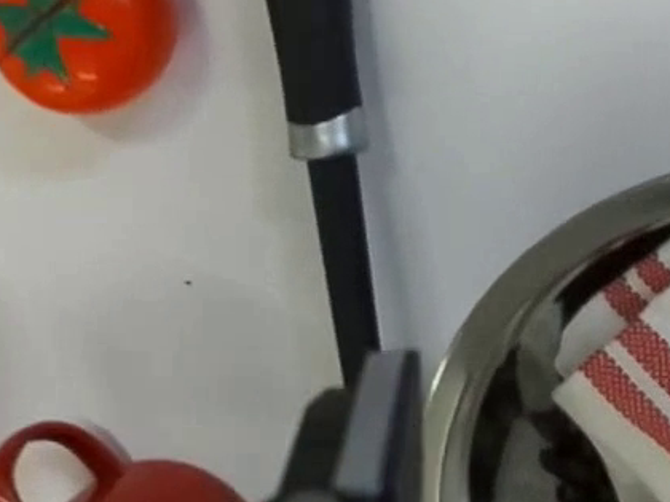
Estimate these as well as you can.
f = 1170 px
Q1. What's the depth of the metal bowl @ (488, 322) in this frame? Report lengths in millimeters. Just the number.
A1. 302

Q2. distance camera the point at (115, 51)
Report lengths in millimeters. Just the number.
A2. 369

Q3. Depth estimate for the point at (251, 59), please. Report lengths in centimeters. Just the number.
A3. 39.4

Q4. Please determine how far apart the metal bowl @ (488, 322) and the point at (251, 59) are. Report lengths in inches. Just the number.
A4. 5.5

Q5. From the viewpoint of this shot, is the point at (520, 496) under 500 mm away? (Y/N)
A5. Y

